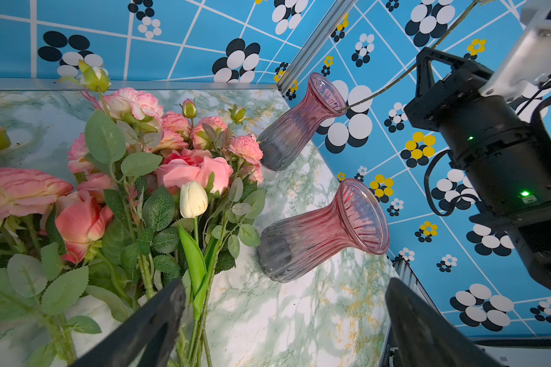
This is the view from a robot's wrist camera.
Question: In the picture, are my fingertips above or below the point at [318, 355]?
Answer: above

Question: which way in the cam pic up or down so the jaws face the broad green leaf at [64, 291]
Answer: down

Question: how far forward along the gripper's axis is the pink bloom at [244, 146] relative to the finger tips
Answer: approximately 283 mm

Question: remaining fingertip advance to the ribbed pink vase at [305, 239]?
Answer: approximately 170 mm

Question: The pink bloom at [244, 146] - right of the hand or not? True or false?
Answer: false

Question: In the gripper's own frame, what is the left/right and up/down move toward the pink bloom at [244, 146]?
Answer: left: 66 mm, then down: 37 mm

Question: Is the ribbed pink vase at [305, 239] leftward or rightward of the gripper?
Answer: right

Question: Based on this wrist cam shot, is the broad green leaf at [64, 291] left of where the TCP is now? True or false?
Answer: true

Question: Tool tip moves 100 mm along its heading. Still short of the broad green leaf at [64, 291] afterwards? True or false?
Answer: false

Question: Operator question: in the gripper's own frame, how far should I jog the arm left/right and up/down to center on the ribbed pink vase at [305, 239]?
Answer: right: 36 mm, then down: 133 mm

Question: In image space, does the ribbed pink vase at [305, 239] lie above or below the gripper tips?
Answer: above

